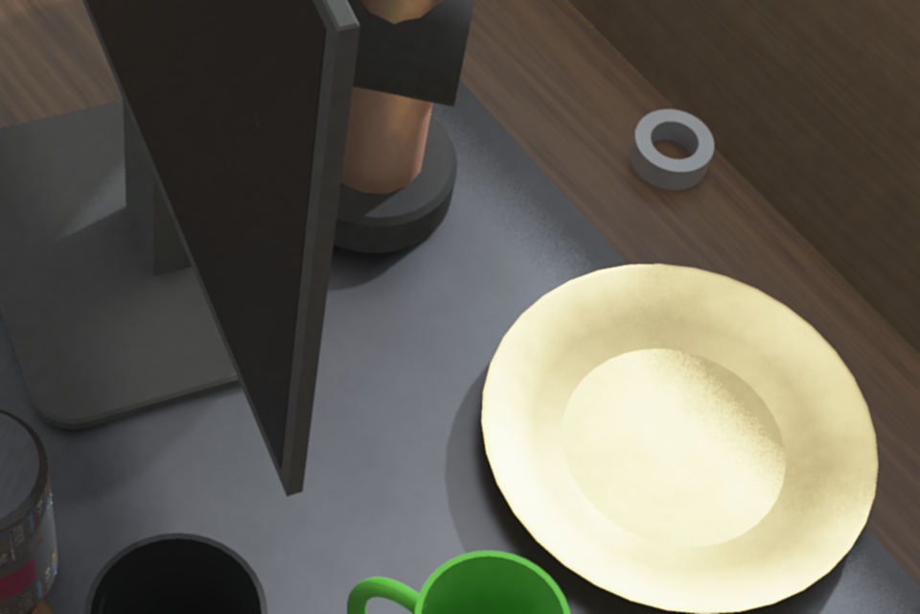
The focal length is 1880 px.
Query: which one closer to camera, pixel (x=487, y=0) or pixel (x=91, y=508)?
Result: pixel (x=91, y=508)
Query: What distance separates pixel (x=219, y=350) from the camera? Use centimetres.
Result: 109.6 centimeters
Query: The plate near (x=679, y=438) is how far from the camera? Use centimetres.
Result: 110.9 centimeters
